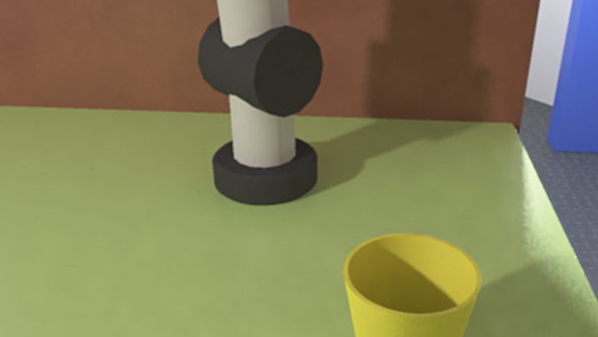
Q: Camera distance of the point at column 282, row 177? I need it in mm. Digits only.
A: 623
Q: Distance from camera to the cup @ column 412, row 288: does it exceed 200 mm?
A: yes
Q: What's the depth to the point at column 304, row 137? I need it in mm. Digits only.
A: 790
